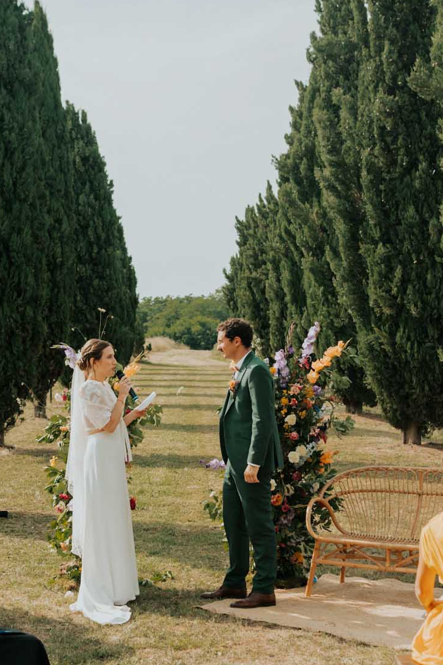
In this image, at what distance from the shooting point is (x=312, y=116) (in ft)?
74.5

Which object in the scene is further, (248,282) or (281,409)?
(248,282)

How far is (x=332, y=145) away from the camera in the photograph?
1633cm

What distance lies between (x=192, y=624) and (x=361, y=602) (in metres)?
1.49

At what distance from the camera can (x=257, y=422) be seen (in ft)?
21.0

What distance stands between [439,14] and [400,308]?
6037 mm

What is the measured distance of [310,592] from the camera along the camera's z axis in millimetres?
6874

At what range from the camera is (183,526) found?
383 inches

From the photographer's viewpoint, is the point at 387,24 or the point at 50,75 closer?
the point at 387,24

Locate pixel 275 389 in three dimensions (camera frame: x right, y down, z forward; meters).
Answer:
(0.49, 0.52, 7.64)

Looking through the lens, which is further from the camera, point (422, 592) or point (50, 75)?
point (50, 75)

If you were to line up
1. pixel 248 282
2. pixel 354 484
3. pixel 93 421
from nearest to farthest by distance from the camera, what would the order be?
pixel 93 421 < pixel 354 484 < pixel 248 282

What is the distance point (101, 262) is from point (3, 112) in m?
7.12

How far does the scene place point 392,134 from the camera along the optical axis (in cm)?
1479

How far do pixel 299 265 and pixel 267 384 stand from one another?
58.4 feet

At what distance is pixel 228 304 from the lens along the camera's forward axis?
38.2 m

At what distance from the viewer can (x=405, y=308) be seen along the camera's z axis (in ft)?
48.3

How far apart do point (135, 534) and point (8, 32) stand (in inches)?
406

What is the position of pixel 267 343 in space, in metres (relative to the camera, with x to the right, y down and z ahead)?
(1.58, 0.39, 29.11)

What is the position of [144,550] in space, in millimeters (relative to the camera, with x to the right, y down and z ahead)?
(-793, 2244, 8517)

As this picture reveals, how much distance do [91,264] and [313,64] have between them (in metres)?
8.19

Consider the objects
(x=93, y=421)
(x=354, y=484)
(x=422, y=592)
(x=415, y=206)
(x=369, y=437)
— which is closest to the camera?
(x=422, y=592)

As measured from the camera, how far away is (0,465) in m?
13.7
